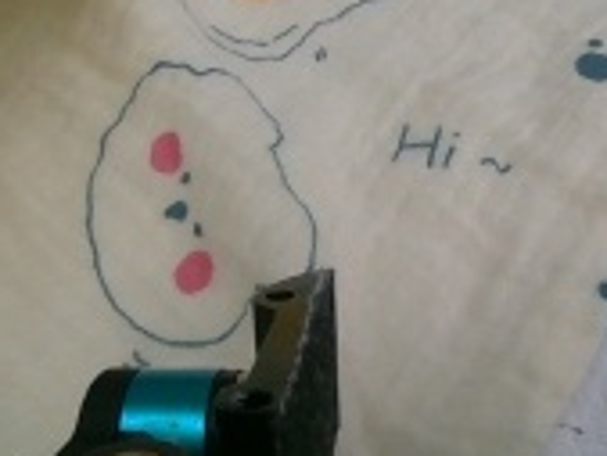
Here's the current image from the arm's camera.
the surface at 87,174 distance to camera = 16 centimetres
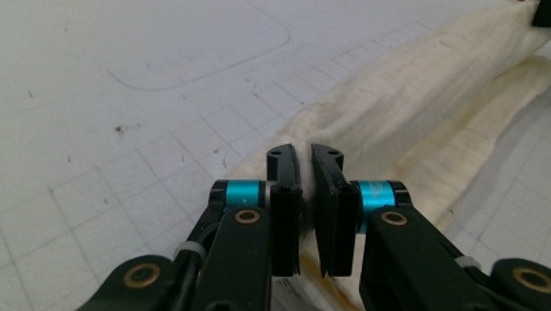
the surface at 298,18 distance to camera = 27 centimetres
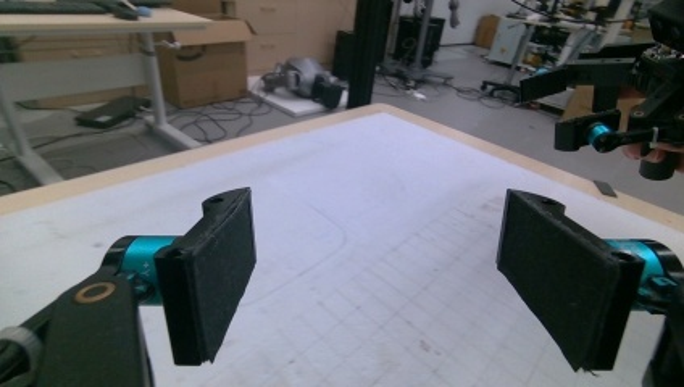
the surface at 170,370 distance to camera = 22 centimetres
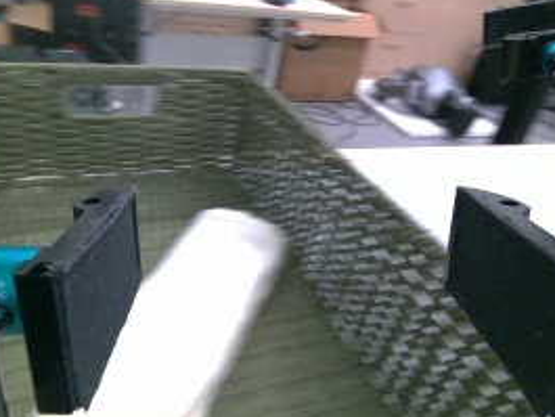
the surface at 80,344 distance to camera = 7 centimetres
